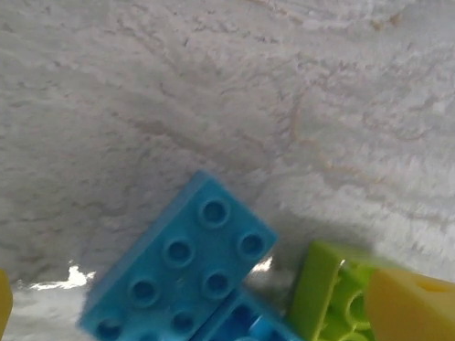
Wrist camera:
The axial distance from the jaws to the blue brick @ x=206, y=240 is 0.8 inches.
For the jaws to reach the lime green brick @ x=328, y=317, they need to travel 2.0 inches right, 1.3 inches down and 0.7 inches forward.
